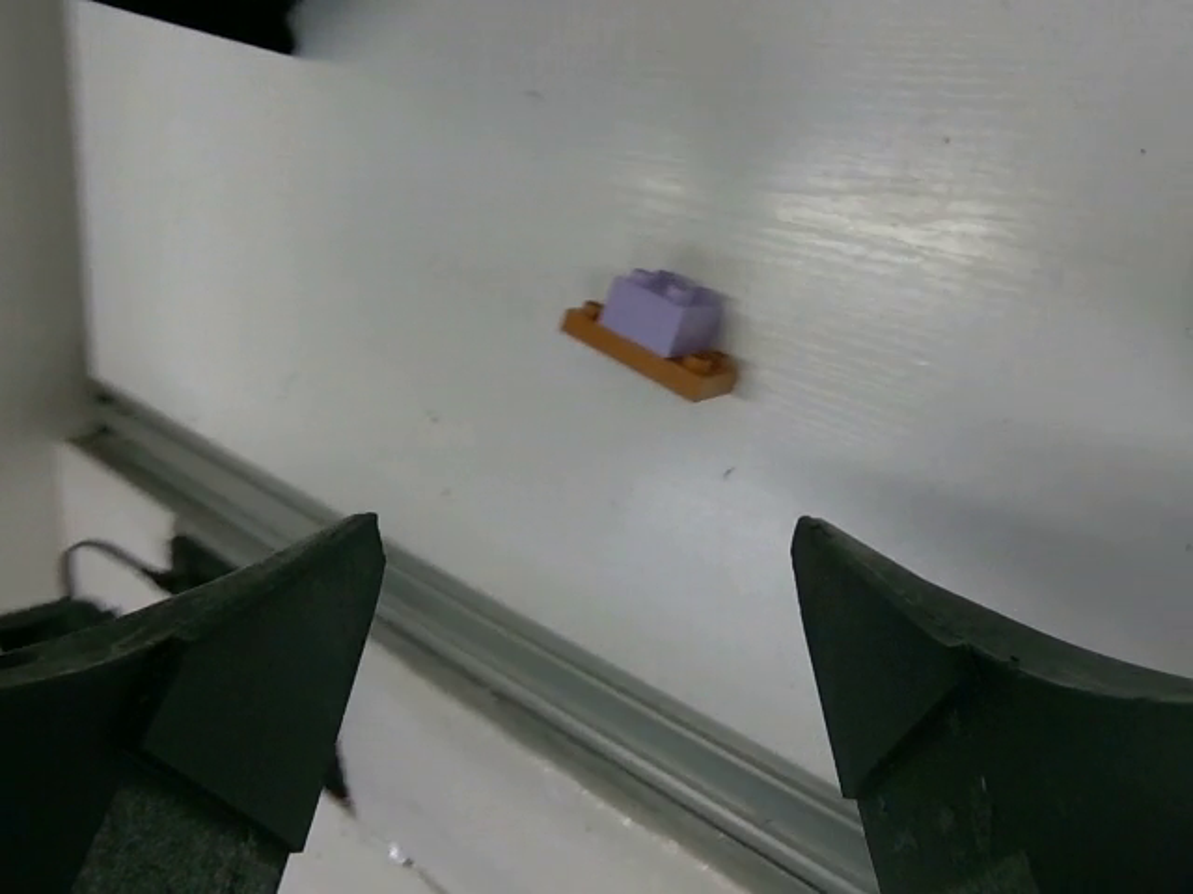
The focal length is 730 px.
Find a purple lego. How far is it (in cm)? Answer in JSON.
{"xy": [666, 304], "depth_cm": 25.7}
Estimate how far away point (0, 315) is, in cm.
57.9
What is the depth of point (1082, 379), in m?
0.22
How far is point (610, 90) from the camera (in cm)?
28.9
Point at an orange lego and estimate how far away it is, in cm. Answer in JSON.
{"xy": [655, 364], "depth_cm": 26.3}
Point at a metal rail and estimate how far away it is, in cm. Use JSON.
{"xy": [560, 671], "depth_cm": 36.3}
